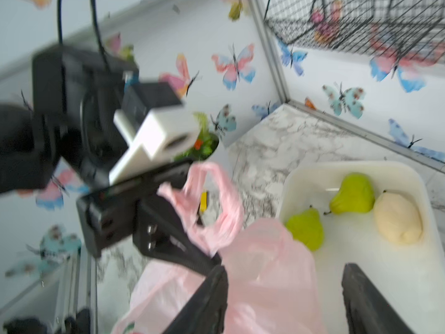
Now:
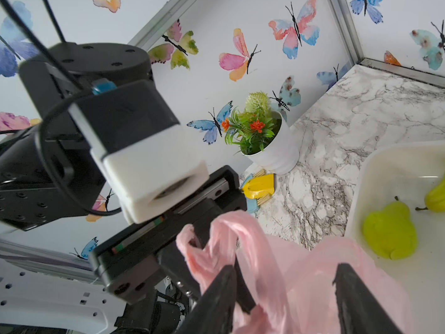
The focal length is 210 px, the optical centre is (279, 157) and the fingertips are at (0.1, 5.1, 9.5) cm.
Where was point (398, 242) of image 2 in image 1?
[311, 236]
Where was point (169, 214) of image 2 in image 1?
[147, 179]
